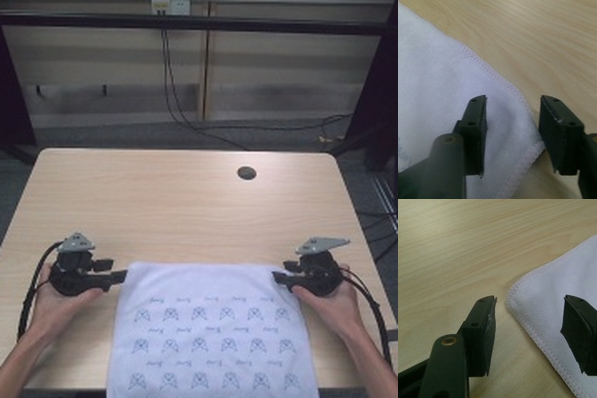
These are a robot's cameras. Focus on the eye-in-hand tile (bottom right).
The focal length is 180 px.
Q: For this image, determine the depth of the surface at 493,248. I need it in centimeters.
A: about 18.3 cm
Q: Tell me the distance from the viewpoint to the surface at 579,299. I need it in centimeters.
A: about 9.2 cm
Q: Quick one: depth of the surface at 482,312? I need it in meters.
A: about 0.086 m
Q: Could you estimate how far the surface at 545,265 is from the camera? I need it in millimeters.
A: about 172 mm
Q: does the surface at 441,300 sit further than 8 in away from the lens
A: nope
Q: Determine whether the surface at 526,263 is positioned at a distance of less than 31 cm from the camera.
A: yep
